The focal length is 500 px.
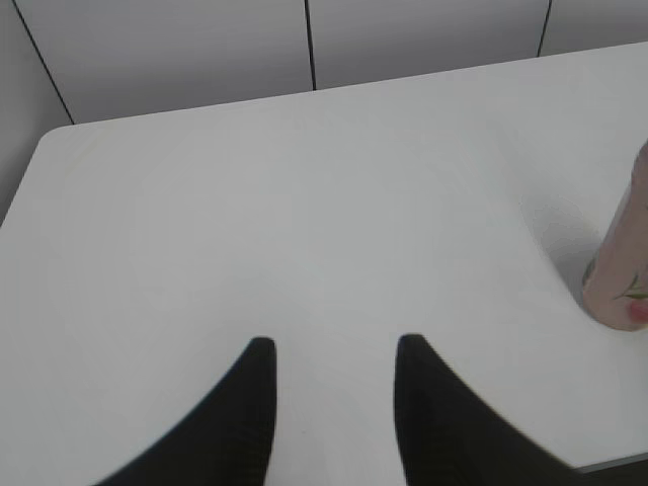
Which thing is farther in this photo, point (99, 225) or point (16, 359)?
point (99, 225)

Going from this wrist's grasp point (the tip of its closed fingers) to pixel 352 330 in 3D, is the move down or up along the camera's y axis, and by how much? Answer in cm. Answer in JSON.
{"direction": "down", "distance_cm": 5.3}

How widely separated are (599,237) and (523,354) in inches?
6.32

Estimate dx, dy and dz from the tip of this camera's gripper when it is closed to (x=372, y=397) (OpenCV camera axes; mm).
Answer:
(34, 95, 260)

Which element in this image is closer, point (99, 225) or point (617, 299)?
point (617, 299)

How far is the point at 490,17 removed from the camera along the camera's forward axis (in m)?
0.748

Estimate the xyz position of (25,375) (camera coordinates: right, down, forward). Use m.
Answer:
(-0.245, 0.122, 0.413)

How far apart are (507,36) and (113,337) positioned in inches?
27.26

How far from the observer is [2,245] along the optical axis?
0.524 meters

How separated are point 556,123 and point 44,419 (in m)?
0.613

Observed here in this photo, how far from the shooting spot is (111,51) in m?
0.695

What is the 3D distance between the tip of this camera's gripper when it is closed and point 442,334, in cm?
31.4

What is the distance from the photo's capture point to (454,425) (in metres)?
0.080

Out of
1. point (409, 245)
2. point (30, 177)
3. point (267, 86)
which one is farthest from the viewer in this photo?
point (267, 86)

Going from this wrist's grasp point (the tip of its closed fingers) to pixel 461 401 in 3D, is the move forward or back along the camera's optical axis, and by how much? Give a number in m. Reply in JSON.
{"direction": "back", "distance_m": 0.032}

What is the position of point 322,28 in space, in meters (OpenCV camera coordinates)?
(-0.002, -0.284, 0.719)

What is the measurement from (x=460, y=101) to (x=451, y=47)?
15.3 centimetres

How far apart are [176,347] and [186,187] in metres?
0.212

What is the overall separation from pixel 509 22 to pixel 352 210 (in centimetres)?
44.6

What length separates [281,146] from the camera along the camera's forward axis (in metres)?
0.619

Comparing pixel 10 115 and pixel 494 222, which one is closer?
pixel 494 222

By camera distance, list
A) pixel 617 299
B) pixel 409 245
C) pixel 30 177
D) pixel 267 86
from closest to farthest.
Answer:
pixel 617 299 → pixel 409 245 → pixel 30 177 → pixel 267 86

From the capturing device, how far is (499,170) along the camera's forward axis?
21.94 inches

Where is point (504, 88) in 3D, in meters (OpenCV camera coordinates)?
(0.244, -0.186, 0.677)

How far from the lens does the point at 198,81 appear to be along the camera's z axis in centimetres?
74.2

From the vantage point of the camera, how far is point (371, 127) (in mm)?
634

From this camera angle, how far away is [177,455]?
0.239ft
